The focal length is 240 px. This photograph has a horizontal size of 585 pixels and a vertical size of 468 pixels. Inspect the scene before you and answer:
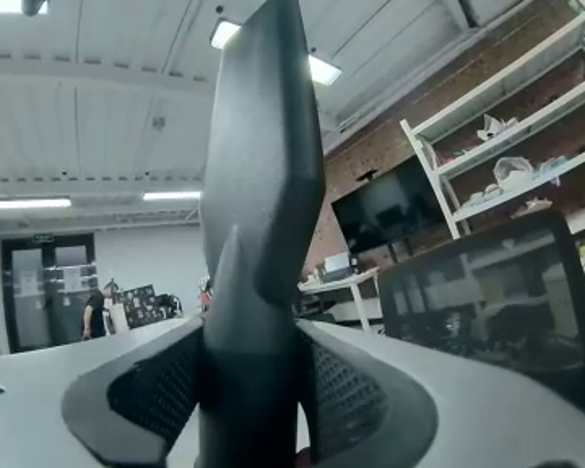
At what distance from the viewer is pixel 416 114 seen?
9.013 feet

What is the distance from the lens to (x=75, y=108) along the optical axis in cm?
166.9

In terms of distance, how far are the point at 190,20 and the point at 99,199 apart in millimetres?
3804

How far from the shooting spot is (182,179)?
13.085ft

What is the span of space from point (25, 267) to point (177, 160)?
3905 mm

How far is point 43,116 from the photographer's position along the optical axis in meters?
1.536

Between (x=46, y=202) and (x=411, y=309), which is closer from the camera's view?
(x=411, y=309)

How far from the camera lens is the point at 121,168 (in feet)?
9.778

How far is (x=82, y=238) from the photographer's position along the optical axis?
13.252 ft

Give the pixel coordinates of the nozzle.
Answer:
[257,267]

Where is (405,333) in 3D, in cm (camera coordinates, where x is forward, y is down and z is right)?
(60.8, 25.7, 29.1)

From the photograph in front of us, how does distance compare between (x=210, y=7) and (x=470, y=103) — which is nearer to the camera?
(x=210, y=7)

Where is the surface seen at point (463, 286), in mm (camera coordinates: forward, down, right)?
(555, 134, 417)

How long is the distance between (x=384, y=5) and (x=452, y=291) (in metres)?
2.641

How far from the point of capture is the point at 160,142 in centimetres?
277.6

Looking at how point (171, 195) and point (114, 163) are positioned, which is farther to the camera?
point (171, 195)

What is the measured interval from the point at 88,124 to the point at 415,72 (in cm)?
391.4

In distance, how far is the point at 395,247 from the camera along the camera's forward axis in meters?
3.052
